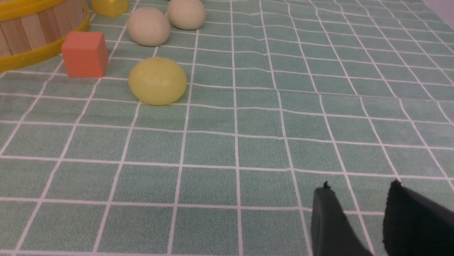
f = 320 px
How far away from the viewer does the pale yellow rounded bun at [149, 25] sit, in centimeters? Just the number. 39.2
To grasp the orange foam cube, what opening width is needed, in centimeters? Just the number. 4.7
How much distance separates the camera from the orange foam cube, in centimeters? Just the number. 32.5
